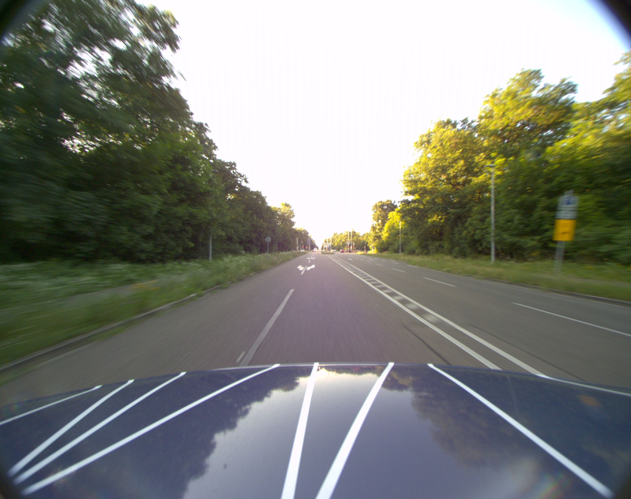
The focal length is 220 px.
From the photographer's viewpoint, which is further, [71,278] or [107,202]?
[107,202]

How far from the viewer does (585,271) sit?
12.3 metres

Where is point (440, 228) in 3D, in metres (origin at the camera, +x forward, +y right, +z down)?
(46.03, 25.70, -4.92)

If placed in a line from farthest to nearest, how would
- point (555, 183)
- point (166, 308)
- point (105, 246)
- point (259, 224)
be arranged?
1. point (259, 224)
2. point (555, 183)
3. point (105, 246)
4. point (166, 308)

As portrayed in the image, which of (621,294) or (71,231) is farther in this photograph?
(71,231)

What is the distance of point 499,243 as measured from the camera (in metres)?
20.3

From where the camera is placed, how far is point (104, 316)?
14.9ft

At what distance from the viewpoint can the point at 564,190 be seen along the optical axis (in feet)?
52.8

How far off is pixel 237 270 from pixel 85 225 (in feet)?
23.3

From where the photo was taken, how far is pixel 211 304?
7177 millimetres

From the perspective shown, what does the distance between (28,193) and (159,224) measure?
16.0ft

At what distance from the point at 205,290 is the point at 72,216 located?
581 centimetres

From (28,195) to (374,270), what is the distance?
58.4 feet

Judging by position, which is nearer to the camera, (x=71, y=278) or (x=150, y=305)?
(x=150, y=305)

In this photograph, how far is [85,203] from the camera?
9.42 metres

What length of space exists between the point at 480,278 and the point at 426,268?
24.8 ft

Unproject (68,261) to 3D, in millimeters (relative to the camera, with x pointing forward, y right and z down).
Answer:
(9508, -10643, 425)

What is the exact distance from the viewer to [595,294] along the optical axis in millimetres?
7548

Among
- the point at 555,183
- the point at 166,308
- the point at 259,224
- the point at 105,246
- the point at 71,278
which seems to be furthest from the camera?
the point at 259,224

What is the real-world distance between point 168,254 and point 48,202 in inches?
290

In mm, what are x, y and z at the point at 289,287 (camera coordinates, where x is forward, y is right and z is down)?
(9901, -1214, 1573)

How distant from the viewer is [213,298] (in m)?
8.13

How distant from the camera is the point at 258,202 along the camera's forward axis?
42.0 metres
